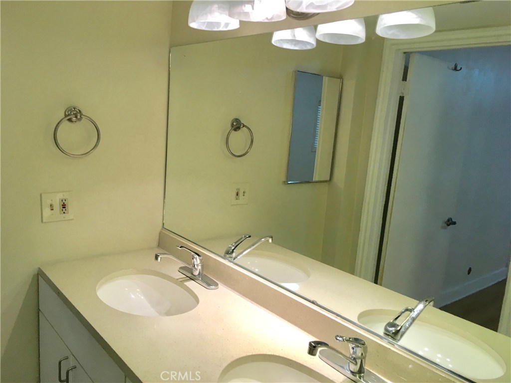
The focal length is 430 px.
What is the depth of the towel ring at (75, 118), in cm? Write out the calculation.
Edges: (58, 120), (94, 150)
Physical span ≈ 19.1 cm
Apparent span = √((94 − 58)² + (150 − 120)²) = 47 px
Distance from the camera = focal length × physical span / apparent span = 430 × 19.1 / 47 = 174.7 cm
